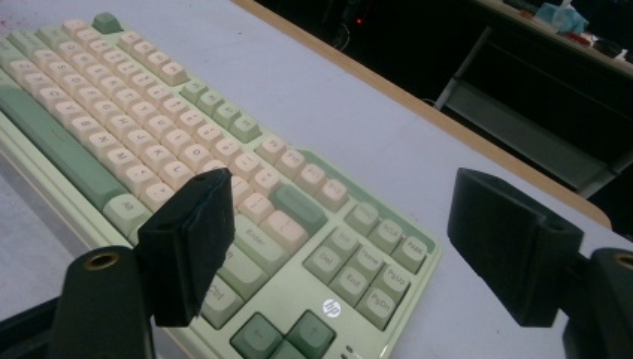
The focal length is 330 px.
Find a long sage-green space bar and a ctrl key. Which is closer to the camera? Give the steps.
Long sage-green space bar: pixel (97, 184), depth: about 18.3 cm
Ctrl key: pixel (256, 340), depth: about 15.0 cm
Depths: 15.0 < 18.3
Closer: ctrl key
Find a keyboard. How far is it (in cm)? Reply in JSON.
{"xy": [120, 124], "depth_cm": 21.7}
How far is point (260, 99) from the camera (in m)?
0.348
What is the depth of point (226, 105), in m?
0.253
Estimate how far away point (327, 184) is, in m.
0.224
